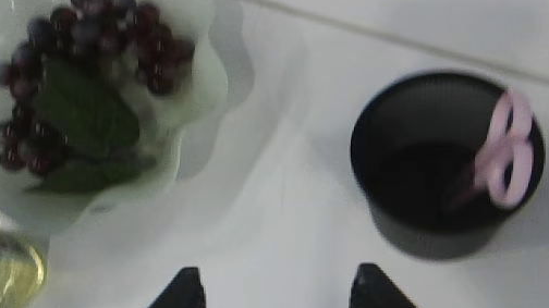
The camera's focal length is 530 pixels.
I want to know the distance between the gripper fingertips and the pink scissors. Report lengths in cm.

About 14.5 cm.

